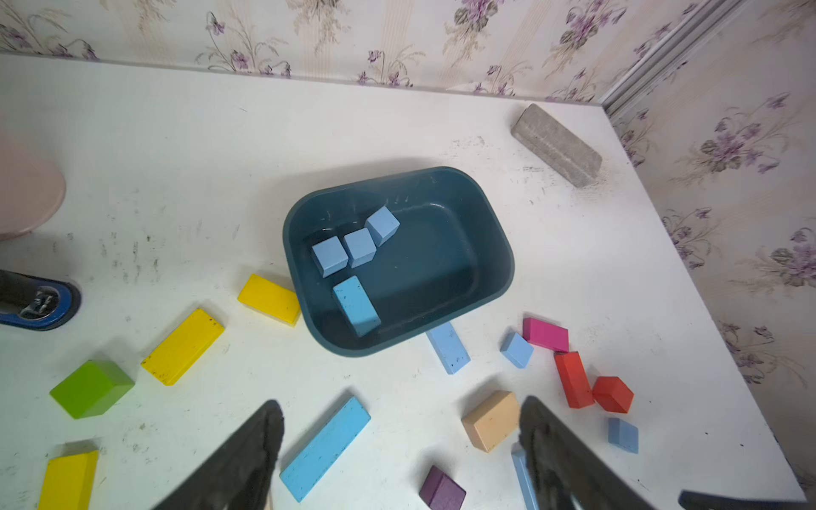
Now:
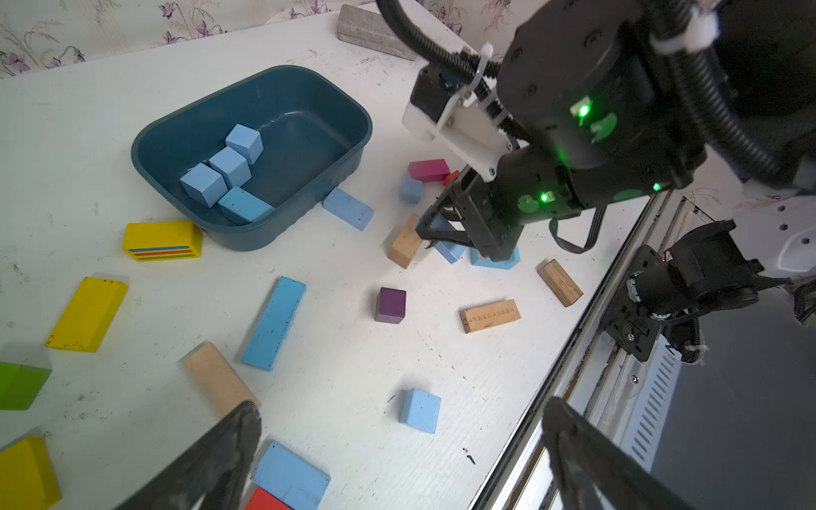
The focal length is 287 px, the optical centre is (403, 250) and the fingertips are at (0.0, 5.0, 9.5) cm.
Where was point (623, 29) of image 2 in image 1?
out of view
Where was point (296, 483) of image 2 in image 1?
out of view
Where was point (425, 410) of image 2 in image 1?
out of view
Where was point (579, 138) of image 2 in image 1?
out of view
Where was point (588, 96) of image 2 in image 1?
out of view
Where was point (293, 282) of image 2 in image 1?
[361, 408]
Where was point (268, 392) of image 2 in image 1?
out of view
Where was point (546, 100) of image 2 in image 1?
out of view
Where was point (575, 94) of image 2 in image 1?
out of view
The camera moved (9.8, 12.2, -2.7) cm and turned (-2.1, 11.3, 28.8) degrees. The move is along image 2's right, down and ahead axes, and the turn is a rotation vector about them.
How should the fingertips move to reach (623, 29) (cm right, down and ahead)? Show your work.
Same point in image 1: out of view, so can't triangulate
Estimated depth ≈ 10.9 cm
Right of the camera ≈ 8.4 cm
Down from the camera ≈ -7.9 cm
From the fingertips = (right, down, depth) − fingertips = (8.4, -7.9, 10.9) − (0.0, 5.0, 9.5) = (8.4, -12.9, 1.4) cm
Between the fingers? no
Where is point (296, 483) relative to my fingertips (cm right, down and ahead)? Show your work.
Same point in image 1: out of view, so can't triangulate
Estimated depth ≈ 23.9 cm
Right of the camera ≈ -8.9 cm
Down from the camera ≈ 18.2 cm
From the fingertips = (right, down, depth) − fingertips = (-8.9, 18.2, 23.9) − (0.0, 5.0, 9.5) = (-8.9, 13.2, 14.4) cm
Between the fingers? no
